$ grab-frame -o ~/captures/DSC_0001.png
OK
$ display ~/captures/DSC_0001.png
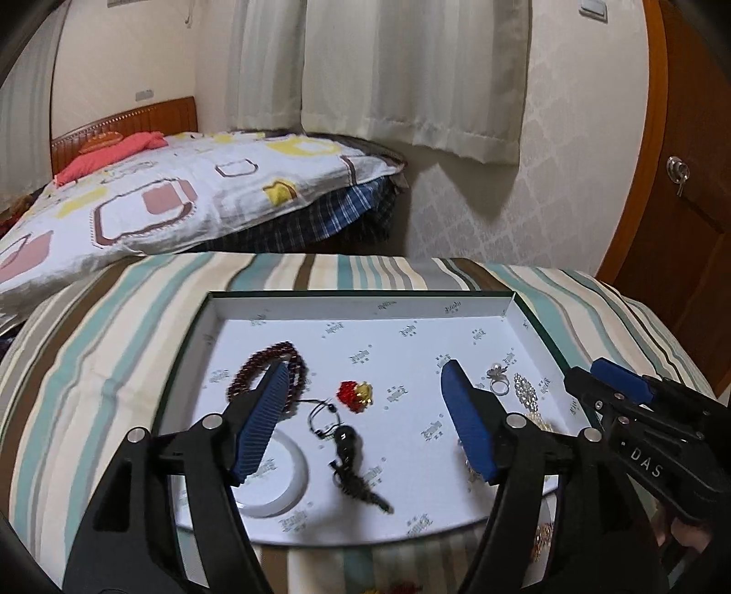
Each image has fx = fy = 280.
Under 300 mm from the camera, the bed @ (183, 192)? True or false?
False
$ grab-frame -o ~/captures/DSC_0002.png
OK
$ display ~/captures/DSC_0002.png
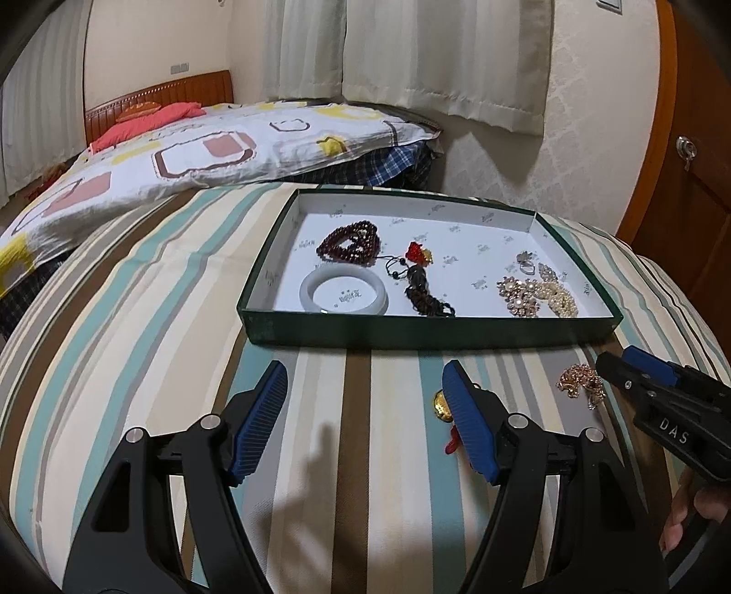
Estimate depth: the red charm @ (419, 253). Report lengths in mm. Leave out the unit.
271
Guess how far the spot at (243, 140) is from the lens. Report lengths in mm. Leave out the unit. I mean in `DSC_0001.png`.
1024
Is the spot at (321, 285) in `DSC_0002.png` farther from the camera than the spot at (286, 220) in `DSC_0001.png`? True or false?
False
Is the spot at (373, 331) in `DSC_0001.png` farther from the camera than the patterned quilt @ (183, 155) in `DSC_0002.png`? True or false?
False
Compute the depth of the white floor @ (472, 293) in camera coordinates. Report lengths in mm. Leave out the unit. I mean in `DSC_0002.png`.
247
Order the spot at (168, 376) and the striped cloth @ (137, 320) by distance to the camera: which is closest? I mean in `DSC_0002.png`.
spot at (168, 376)
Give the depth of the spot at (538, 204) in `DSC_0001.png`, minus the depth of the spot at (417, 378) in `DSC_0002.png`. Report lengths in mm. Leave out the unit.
491
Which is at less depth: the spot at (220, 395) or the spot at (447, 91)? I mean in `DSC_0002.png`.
spot at (220, 395)
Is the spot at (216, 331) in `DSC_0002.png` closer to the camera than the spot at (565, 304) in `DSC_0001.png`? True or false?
True
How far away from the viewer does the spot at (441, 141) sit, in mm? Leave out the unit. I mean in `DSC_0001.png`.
734
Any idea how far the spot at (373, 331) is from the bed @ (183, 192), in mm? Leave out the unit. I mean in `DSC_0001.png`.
574
